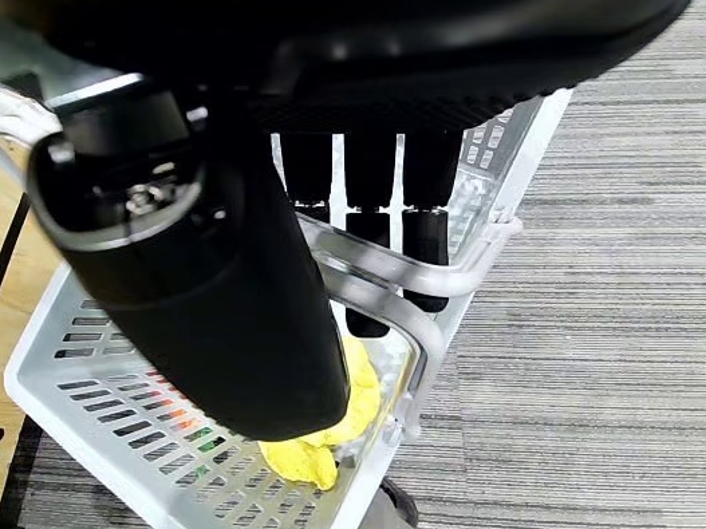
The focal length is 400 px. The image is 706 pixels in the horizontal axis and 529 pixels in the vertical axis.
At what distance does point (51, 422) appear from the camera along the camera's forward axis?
0.282m

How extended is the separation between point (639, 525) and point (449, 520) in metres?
0.237

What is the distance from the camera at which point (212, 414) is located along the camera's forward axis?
0.079m

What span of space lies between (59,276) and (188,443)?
0.161m

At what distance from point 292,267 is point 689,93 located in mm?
1037

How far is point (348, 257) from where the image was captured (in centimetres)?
10.0

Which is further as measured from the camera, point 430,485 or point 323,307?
point 430,485

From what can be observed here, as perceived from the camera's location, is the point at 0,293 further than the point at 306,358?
Yes

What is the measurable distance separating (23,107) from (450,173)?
12.1cm

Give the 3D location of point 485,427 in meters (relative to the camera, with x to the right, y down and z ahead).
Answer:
(0.185, 0.229, 0.576)

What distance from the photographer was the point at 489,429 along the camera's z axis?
57.5 cm

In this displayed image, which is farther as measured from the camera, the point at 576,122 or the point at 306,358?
the point at 576,122

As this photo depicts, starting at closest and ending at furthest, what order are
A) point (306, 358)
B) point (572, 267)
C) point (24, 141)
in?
point (306, 358) < point (24, 141) < point (572, 267)

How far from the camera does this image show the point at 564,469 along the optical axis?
1.810ft

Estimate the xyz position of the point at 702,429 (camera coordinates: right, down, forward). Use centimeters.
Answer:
(47.3, 22.3, 56.2)

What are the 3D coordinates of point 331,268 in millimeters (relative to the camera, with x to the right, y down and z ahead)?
(-5, 1, 100)

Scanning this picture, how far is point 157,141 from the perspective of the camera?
4.9cm

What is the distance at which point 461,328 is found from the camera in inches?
24.94

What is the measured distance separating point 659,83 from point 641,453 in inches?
27.33

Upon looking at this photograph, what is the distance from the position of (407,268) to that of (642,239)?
737 millimetres

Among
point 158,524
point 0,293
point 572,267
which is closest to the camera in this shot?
point 158,524

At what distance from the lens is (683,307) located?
631 mm

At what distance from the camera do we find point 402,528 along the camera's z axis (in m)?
0.320
